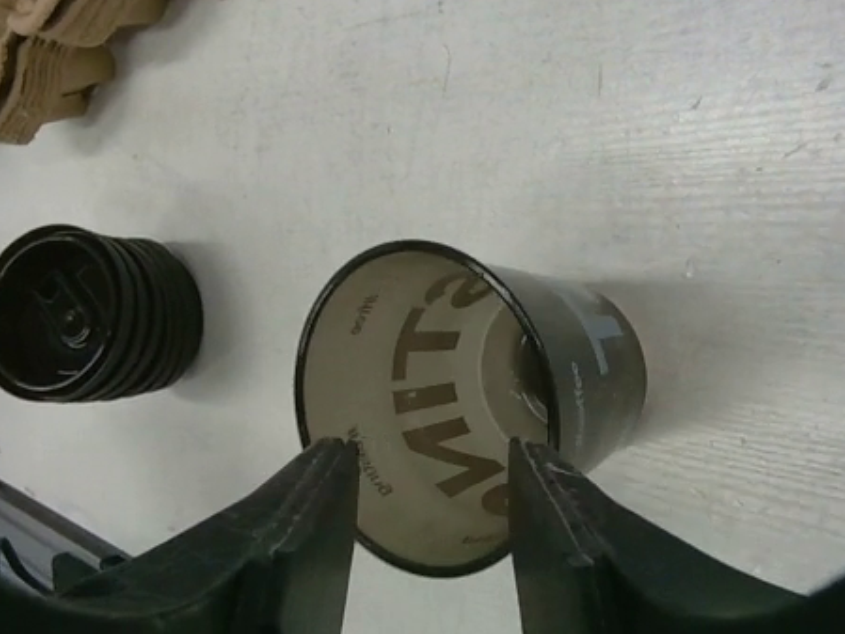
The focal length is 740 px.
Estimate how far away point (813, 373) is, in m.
0.22
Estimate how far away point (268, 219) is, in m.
0.37
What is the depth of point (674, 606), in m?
0.06
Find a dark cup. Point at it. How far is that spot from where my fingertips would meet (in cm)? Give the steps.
Where the fingertips would meet: at (419, 424), depth ≈ 14.9 cm
Dark cup: at (85, 315), depth ≈ 37.7 cm
Ahead = object depth - fingertip depth = 37.7 - 14.9 = 22.8 cm
Right of the fingertips ≈ -17.6 cm
Down from the fingertips ≈ -2.7 cm
Total distance = sqrt(ahead^2 + right^2 + down^2) = sqrt(22.8^2 + (-17.6)^2 + (-2.7)^2) = 28.9 cm
